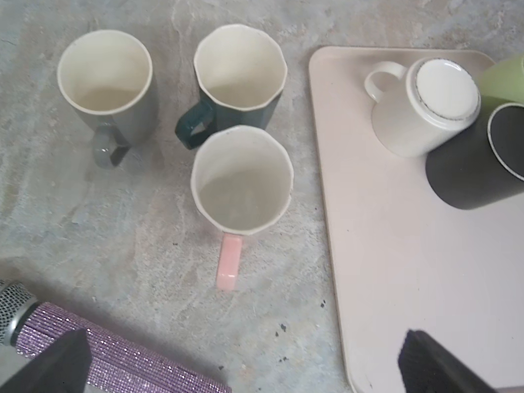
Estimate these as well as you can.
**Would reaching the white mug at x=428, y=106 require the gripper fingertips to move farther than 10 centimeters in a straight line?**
Yes.

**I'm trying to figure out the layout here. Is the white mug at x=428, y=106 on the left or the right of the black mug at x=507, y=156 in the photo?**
left

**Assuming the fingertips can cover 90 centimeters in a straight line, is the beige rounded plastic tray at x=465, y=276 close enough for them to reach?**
Yes.

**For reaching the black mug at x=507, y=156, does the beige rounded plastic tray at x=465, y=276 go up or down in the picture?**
up

